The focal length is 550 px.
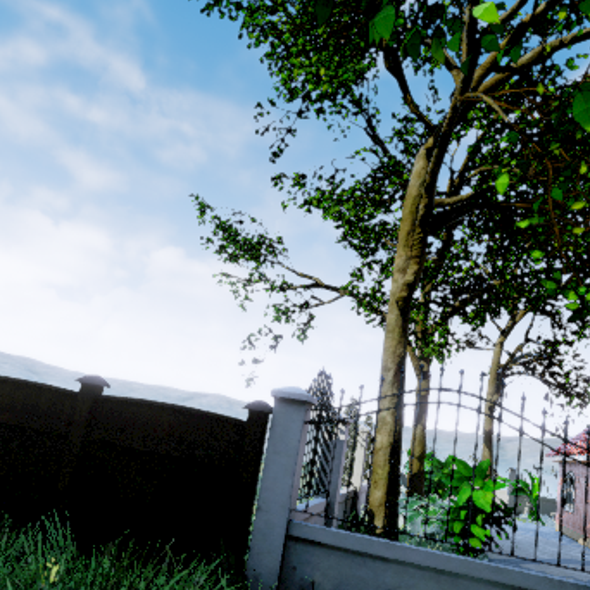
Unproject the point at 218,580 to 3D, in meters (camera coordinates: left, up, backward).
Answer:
(0.81, -2.99, -5.65)

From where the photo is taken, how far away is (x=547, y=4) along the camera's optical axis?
1147 cm

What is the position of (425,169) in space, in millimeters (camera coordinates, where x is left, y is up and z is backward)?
(-2811, 2682, -12178)

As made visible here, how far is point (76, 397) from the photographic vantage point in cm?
661

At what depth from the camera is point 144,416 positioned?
6347mm

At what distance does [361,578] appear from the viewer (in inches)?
211

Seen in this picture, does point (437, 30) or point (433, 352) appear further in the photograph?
point (433, 352)

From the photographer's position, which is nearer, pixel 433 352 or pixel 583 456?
pixel 433 352

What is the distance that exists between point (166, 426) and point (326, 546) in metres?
2.20

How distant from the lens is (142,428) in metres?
6.31

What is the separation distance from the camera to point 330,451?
8.78 m

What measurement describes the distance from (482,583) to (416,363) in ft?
52.9

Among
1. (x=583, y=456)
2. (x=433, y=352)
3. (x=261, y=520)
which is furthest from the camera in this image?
(x=583, y=456)

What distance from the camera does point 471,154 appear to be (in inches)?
89.7

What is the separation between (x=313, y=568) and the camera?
548 centimetres

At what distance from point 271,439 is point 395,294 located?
6.54 meters

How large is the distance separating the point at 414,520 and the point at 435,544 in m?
0.91

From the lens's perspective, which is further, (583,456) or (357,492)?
(583,456)

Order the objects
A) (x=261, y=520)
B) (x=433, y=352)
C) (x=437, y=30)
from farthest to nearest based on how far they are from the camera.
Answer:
(x=433, y=352) > (x=261, y=520) > (x=437, y=30)

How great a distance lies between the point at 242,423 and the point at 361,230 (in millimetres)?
18324

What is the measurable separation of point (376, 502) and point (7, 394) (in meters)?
7.11

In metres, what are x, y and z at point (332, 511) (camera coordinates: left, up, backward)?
(-0.58, -3.45, -8.65)

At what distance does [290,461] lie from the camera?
578cm
